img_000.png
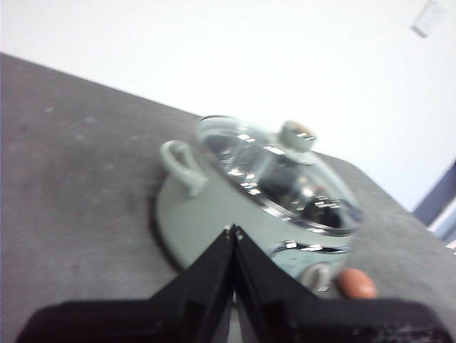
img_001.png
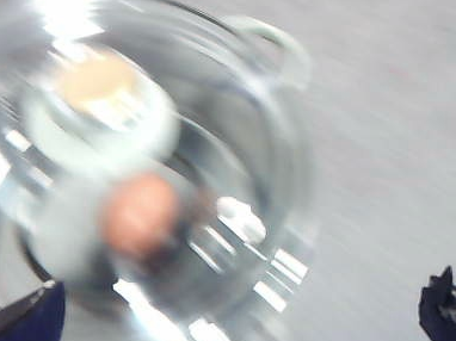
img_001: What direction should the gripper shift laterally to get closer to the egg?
left
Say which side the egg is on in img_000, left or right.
right
